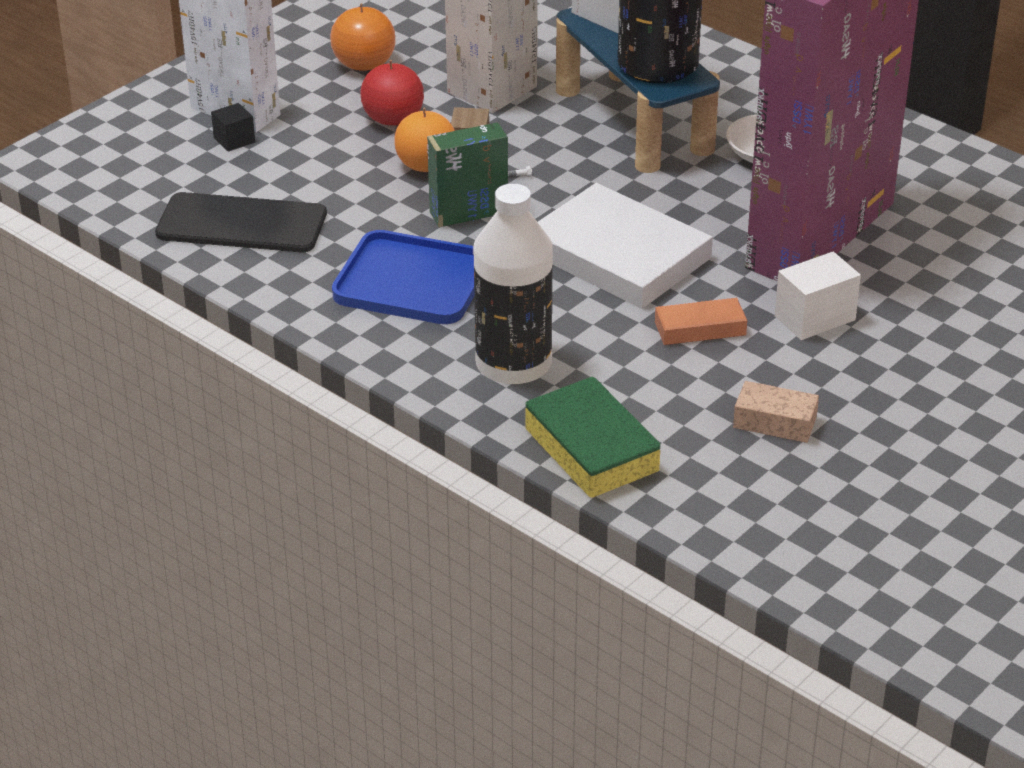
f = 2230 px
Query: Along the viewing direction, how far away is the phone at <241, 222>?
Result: ~218cm.
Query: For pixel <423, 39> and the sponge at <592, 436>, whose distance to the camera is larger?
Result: Pixel <423, 39>.
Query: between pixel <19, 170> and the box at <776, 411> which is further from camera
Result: Pixel <19, 170>.
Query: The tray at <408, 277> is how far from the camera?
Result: ~212cm.
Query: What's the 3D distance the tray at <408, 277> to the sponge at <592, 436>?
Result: ~32cm.
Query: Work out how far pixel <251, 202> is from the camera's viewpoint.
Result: ~221cm.
